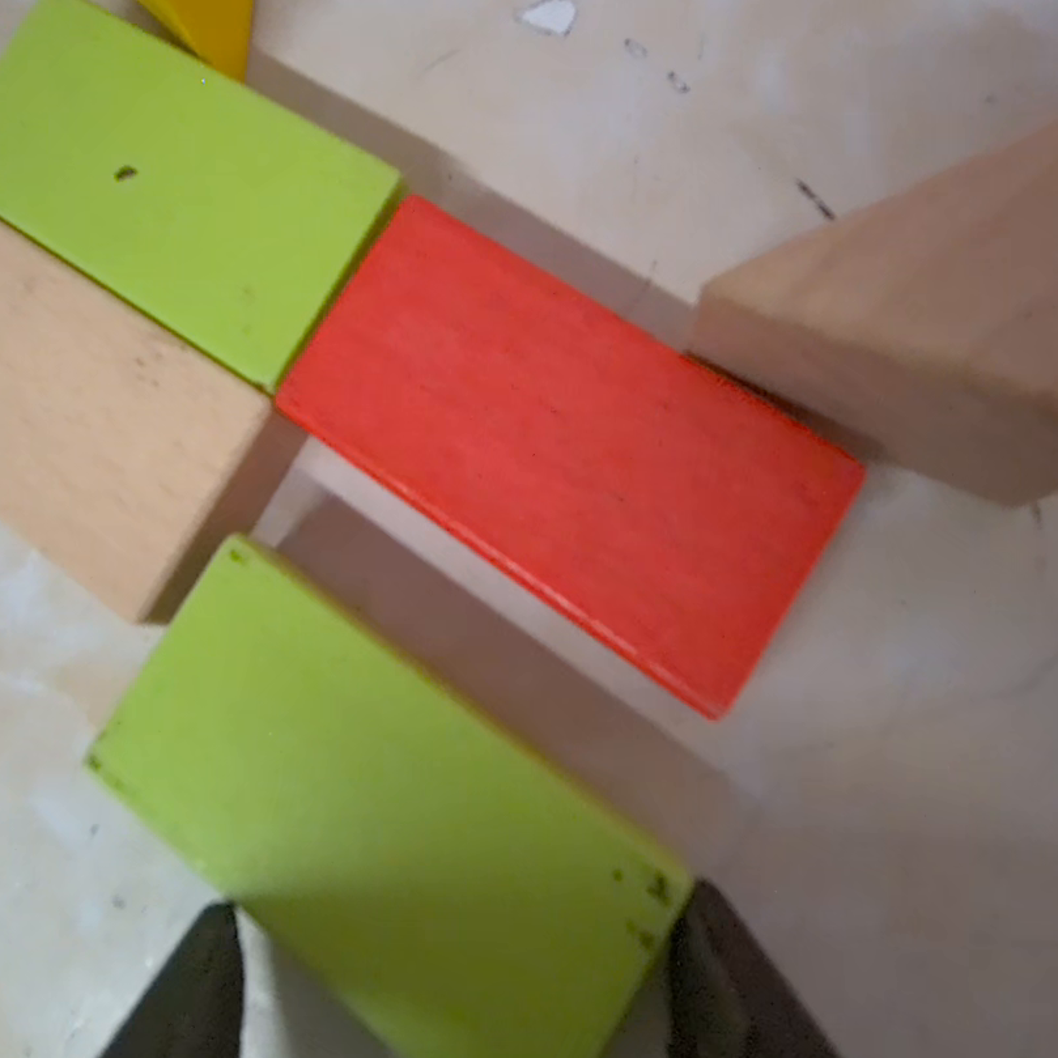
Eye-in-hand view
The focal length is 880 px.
(1) How far does the lime brick at (472, 900) extend at its longest?
Options: 0.060 meters | 0.108 meters
Solution: 0.060 meters
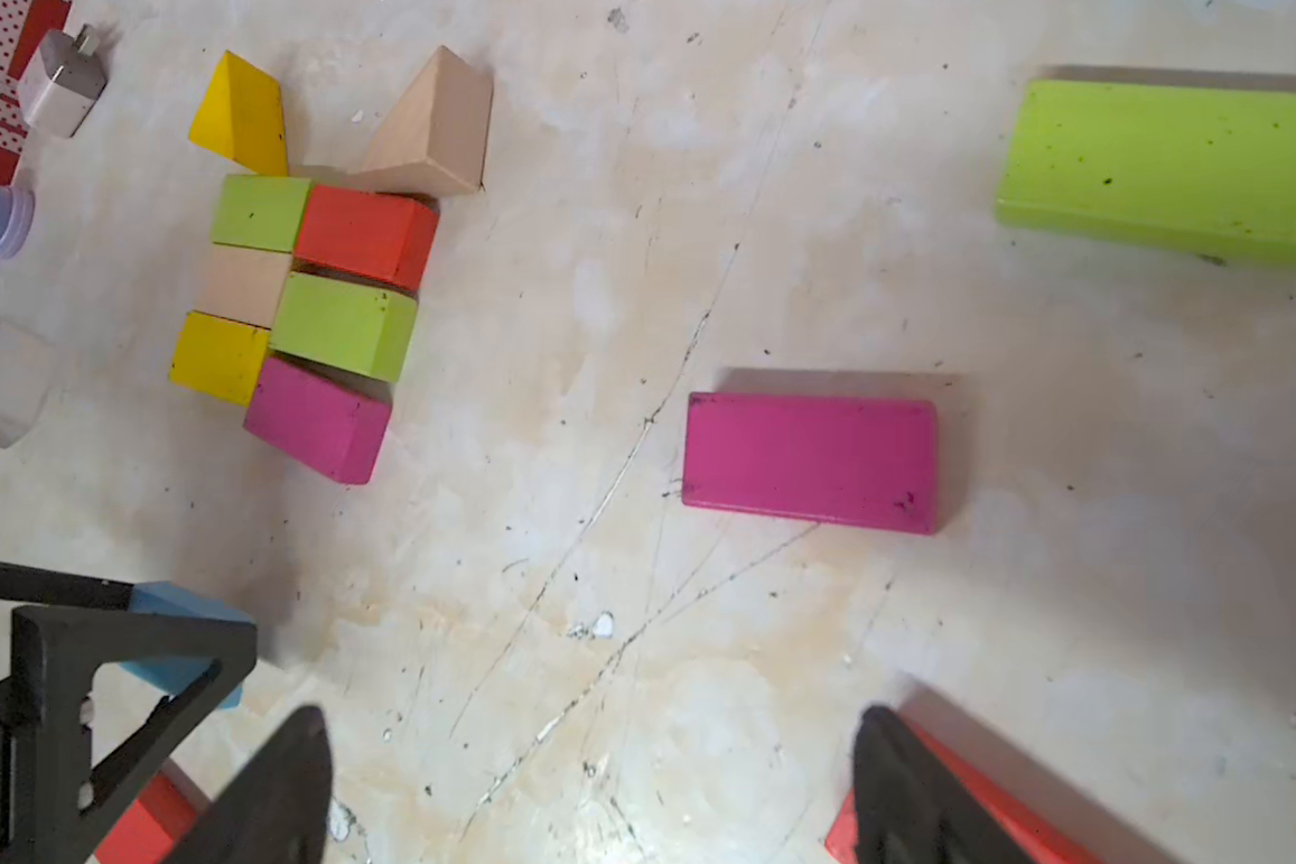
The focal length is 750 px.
(2) How far does the magenta block at (830, 460) extend at its longest?
Options: 0.059 meters | 0.041 meters | 0.028 meters
Solution: 0.059 meters
